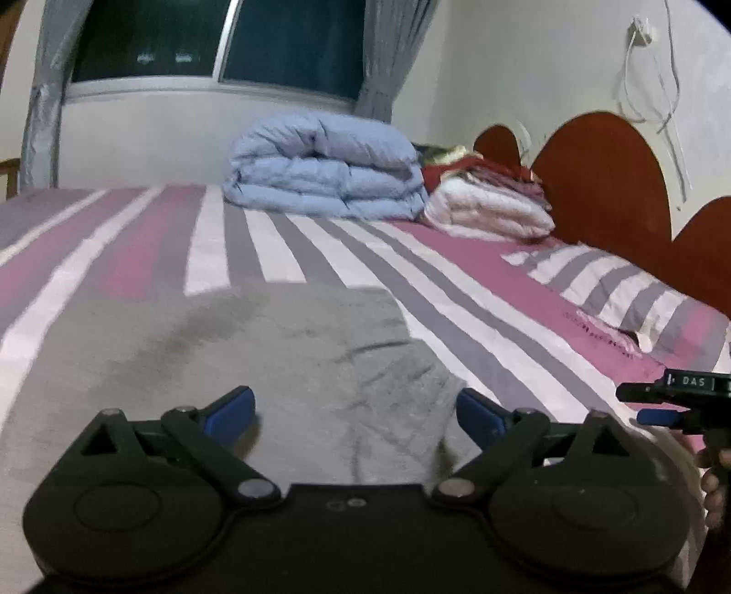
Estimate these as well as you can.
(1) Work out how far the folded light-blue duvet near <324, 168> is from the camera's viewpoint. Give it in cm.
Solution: 79.1 cm
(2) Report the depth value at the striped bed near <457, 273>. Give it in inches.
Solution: 23.4 in
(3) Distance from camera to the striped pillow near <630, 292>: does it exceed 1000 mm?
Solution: no
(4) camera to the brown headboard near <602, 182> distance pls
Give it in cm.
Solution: 85.7 cm
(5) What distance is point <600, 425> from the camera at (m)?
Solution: 0.076 m
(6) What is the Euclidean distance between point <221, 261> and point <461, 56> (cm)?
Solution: 182.3 cm
